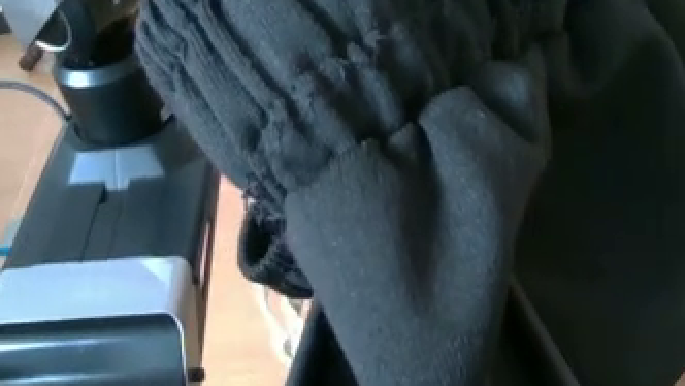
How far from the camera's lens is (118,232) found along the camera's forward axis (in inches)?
19.62

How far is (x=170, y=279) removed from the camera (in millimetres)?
461

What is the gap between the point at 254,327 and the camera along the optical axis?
146.0 centimetres

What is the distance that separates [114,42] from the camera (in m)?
0.511

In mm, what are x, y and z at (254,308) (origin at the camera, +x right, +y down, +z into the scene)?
(-196, 265, 1498)

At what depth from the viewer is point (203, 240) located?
50.2 centimetres

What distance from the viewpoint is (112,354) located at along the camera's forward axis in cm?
44.4

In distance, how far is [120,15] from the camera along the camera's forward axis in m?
0.507

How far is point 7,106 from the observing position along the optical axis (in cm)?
240.3

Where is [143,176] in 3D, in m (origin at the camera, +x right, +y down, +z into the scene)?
(-0.158, -0.012, 0.534)

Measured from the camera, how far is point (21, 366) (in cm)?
44.4

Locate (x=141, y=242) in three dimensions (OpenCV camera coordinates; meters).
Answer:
(-0.147, 0.037, 0.490)
